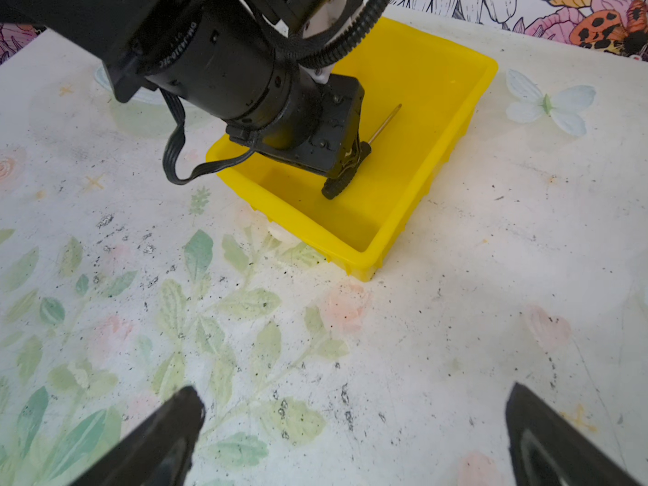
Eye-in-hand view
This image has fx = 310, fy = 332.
In the direction the gripper is pointing, how far off is the bright yellow rectangular plastic bin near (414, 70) (millimetres)?
Something like 320 mm.
Left/right offset of the bright yellow rectangular plastic bin with respect to the end effector (millimetres)?
For the bright yellow rectangular plastic bin: 74 mm right.
I need the distance between the fingertips and the printed peach rose near (347, 302). Give it in millimetres.
Close to 190 mm.
To point my fingers straight at the bright yellow rectangular plastic bin, up or down in my image?
Shift up.
